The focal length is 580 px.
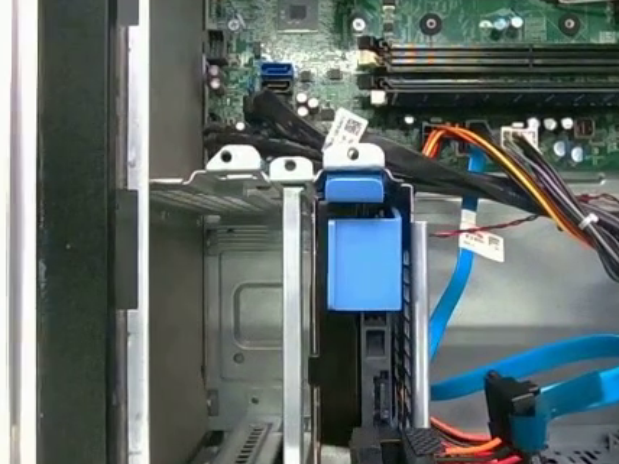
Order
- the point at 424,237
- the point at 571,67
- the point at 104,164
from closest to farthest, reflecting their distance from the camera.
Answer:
the point at 104,164, the point at 424,237, the point at 571,67

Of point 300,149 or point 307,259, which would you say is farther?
point 300,149

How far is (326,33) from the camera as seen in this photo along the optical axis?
1.007 ft

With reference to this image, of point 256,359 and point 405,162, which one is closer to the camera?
point 405,162

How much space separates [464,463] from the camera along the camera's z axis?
0.536 feet

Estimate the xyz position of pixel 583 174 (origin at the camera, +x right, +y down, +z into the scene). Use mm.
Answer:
(148, -31, 298)

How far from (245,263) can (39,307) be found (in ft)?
0.566

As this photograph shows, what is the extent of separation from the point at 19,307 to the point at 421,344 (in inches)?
10.08

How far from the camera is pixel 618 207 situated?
299mm

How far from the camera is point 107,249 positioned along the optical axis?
15.2cm

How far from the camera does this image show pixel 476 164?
0.263 m

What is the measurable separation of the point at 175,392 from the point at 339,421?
0.105 m

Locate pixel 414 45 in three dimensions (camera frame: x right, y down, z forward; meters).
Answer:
(0.055, -0.097, 0.296)

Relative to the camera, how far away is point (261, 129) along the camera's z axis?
0.282 meters

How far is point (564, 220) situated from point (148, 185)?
0.579 feet

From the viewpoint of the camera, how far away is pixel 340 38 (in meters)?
0.307

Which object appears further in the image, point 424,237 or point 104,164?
point 424,237

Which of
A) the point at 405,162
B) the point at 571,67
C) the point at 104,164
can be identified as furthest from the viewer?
the point at 571,67

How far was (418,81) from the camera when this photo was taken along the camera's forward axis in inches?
11.57

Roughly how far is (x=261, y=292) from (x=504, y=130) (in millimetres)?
154

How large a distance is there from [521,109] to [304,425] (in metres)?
0.206

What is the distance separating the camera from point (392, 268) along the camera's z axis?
16.2 centimetres

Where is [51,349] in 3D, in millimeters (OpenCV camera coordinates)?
(-65, 30, 151)
